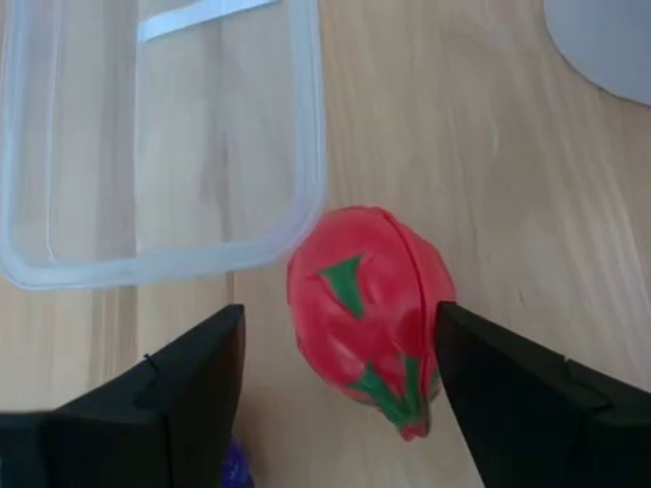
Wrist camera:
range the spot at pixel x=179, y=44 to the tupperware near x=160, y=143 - 5.2 centimeters
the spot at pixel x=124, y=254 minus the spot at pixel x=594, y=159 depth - 4.3 centimeters
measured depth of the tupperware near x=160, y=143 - 20.2 centimeters
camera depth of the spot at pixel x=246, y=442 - 16.4 centimeters
